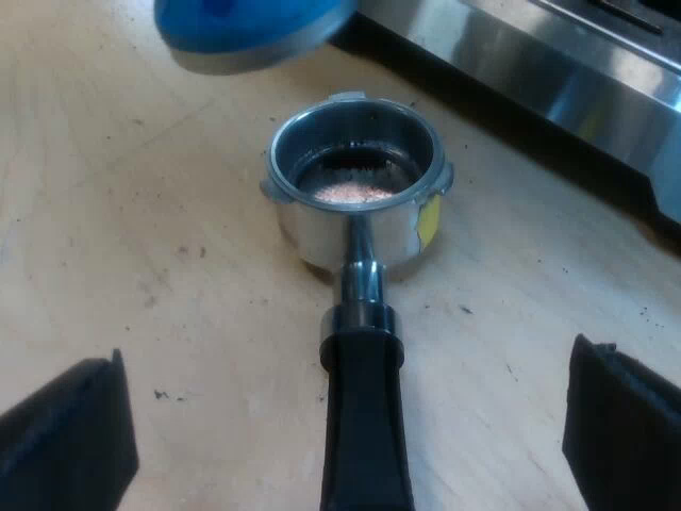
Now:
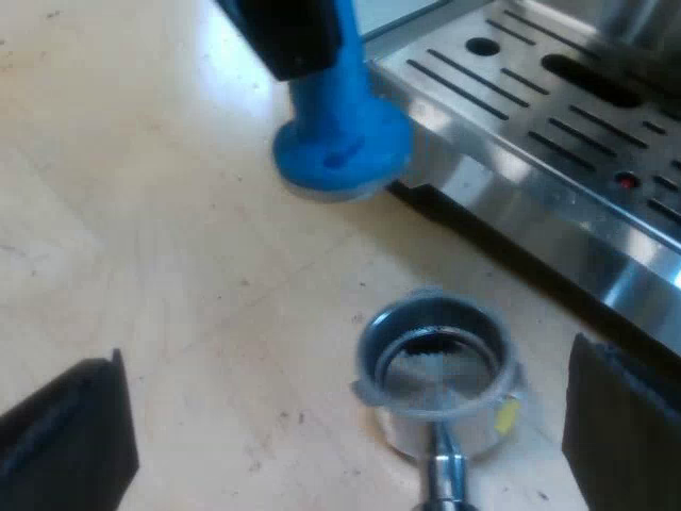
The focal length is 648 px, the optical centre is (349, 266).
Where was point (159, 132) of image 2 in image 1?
out of view
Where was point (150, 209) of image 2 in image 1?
[30, 52]
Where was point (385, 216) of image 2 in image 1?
hidden
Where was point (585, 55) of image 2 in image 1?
out of view
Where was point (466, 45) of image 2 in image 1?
out of view
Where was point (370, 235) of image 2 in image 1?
[282, 71]
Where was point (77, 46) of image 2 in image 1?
out of view
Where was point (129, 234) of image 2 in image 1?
[5, 79]
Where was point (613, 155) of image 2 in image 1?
out of view
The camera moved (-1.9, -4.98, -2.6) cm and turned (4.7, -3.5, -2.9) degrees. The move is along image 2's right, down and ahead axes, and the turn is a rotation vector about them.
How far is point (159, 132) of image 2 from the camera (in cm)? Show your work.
Same point in image 1: out of view, so can't triangulate
Depth ≈ 38.8 cm
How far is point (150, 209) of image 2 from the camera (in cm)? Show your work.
Same point in image 1: (30, 52)
Lens distortion: small
Without the rotation = (30, 52) rotated by (-4.7, 3.5, 2.9) degrees = (94, 100)
Disparity in y = 100 - 209 = -109 px
Pixels from centre = 100 - 266 = -166 px
Depth = (focal length × move down - pixels from centre × move ahead) / disparity = (648 × (-4.98) - (-166) × (-2.6)) / (-109) = (-3227.04 - 431.6) / (-109) = -3658.64 / (-109) = 33.6 cm
